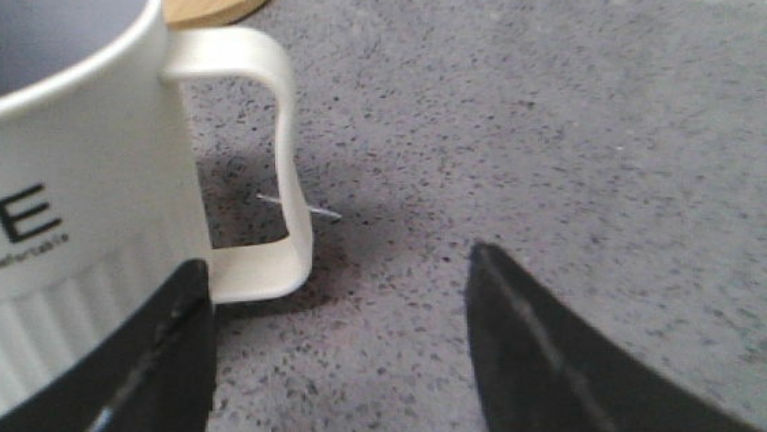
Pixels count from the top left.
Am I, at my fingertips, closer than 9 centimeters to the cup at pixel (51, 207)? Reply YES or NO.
YES.

